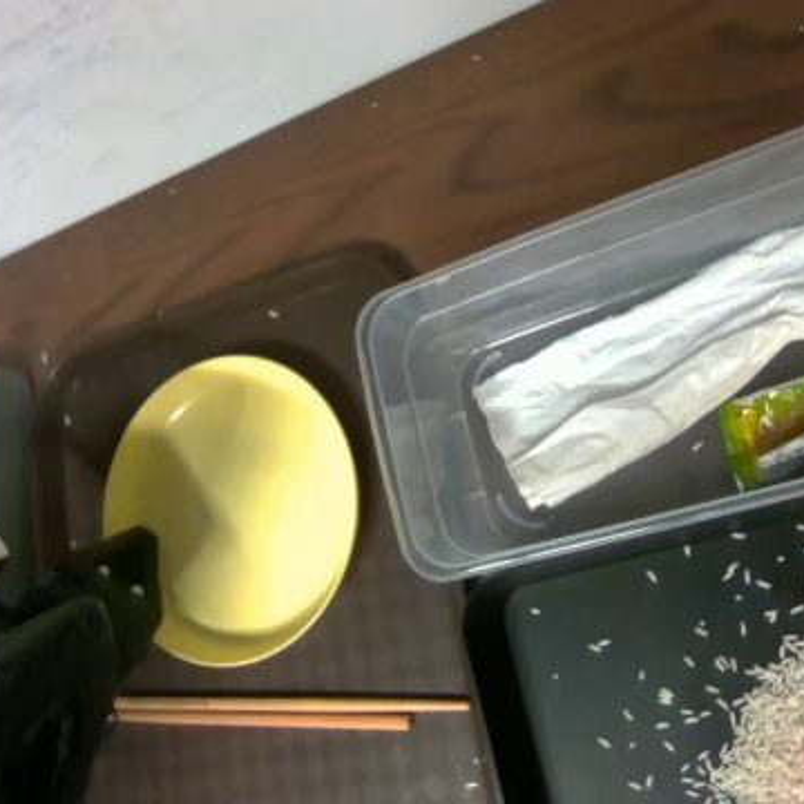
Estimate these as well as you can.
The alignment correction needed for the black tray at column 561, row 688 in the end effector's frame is 2 in right and 9 in down.
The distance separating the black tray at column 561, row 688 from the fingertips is 12 in.
